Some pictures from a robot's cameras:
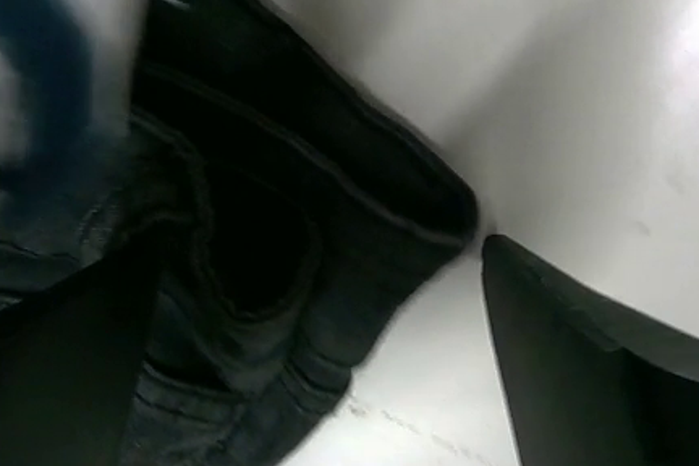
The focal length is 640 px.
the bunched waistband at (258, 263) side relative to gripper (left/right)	Left
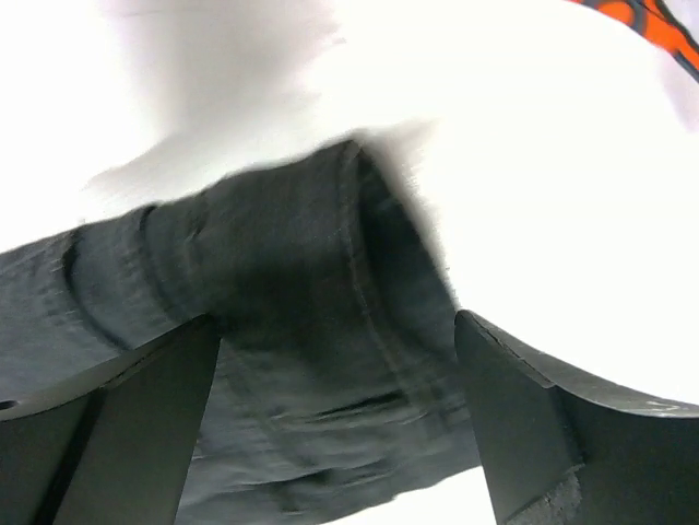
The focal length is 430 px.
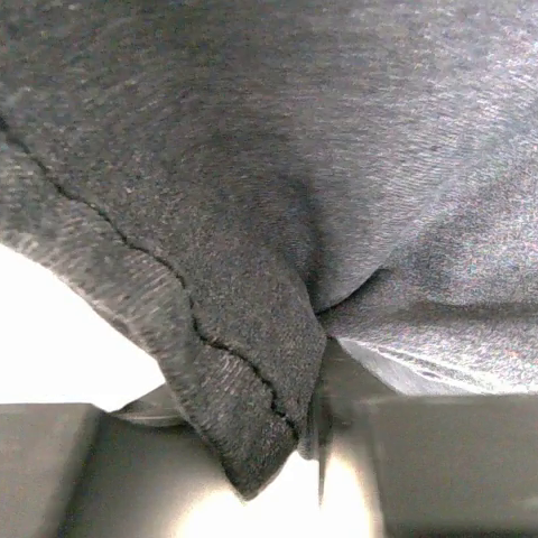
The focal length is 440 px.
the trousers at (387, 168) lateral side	Right
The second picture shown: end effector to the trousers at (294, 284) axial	0.8 cm
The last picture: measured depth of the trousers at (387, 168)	10.8 cm
